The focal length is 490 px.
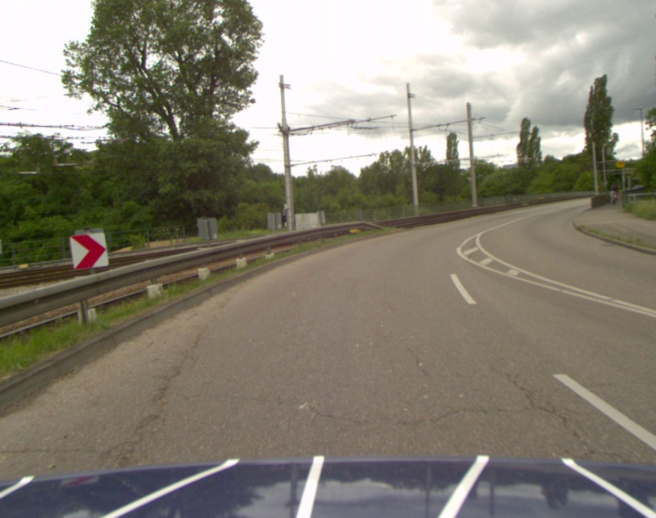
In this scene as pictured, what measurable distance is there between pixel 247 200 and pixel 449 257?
30985 mm

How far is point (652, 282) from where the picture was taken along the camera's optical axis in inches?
372

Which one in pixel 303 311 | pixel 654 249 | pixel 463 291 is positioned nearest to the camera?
pixel 303 311

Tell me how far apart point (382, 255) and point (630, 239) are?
832cm

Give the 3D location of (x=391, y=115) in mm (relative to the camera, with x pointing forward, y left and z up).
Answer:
(29811, -3932, 8973)

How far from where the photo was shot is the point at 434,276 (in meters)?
10.7

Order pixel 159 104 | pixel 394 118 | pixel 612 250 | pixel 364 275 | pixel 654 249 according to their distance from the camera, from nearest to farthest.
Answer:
pixel 364 275, pixel 654 249, pixel 612 250, pixel 394 118, pixel 159 104

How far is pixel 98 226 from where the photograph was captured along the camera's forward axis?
3948 centimetres

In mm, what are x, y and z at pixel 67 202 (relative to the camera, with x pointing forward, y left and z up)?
(44709, 24490, 5297)

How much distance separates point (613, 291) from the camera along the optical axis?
8.68 meters

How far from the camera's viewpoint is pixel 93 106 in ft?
141

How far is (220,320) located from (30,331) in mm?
2583

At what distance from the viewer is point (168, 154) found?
39562mm

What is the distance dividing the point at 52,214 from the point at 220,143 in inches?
736

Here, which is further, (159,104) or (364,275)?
(159,104)

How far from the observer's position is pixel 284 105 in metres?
33.8

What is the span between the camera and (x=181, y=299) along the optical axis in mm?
8639

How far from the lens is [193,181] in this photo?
4199 centimetres

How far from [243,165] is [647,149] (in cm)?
3440

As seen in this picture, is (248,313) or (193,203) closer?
(248,313)

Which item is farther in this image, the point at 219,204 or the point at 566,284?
the point at 219,204

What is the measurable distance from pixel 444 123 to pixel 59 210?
35.8 m

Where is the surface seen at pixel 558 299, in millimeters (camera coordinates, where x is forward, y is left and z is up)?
(7905, -3663, -627)
